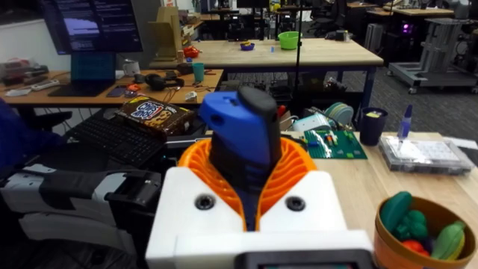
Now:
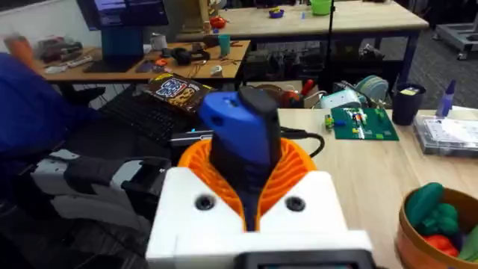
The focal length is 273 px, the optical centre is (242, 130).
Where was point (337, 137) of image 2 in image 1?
[312, 157]
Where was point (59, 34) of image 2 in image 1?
[24, 57]
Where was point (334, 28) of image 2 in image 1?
[301, 60]
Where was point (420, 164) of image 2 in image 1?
[387, 179]
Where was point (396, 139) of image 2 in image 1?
[365, 158]
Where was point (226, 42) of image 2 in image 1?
[200, 70]
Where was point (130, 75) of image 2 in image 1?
[100, 100]
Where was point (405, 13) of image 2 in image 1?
[363, 51]
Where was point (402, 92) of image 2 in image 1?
[367, 115]
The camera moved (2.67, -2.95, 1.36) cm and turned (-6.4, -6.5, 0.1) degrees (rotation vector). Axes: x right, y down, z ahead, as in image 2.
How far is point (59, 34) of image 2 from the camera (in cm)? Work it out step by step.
Match in image 1: (24, 57)
Lens distortion: small
With the camera's turn undone = (24, 57) rotated by (6.4, 6.5, -0.1) degrees = (64, 31)
Parallax in x = 64 − 59 = 5 px, too small to triangulate
Depth ≈ 220.1 cm
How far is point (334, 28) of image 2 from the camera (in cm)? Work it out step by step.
Match in image 1: (301, 60)
Lens distortion: small
With the camera's turn undone = (301, 60) rotated by (6.4, 6.5, -0.1) degrees = (337, 23)
Parallax in y = 23 − 28 = -5 px, too small to triangulate
Depth ≈ 206.3 cm
